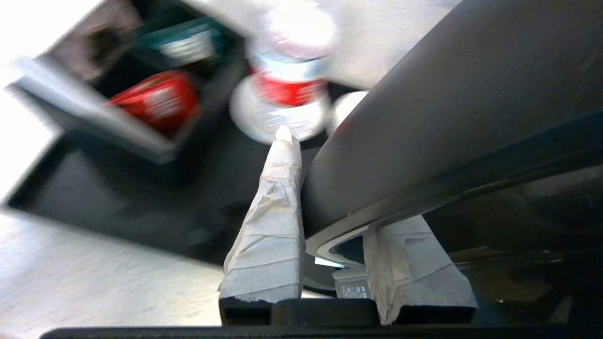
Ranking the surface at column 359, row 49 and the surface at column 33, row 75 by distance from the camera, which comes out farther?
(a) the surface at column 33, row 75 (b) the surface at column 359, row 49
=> (b) the surface at column 359, row 49
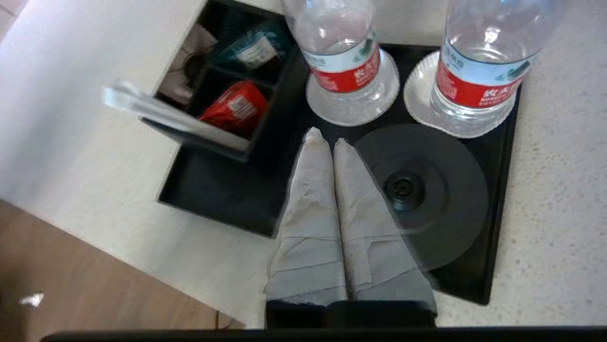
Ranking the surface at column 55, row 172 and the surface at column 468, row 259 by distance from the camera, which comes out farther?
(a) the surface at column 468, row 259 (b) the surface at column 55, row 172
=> (b) the surface at column 55, row 172
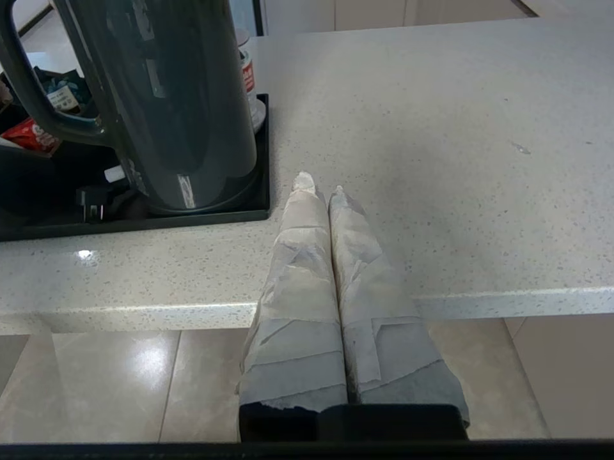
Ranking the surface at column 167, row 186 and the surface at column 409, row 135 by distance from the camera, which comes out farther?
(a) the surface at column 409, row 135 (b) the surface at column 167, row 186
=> (a) the surface at column 409, row 135
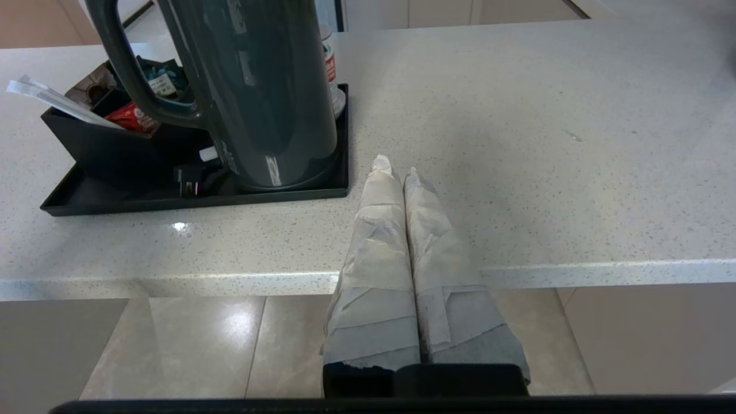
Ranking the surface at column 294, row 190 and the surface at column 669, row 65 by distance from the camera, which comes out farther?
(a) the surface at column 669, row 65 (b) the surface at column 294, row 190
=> (a) the surface at column 669, row 65
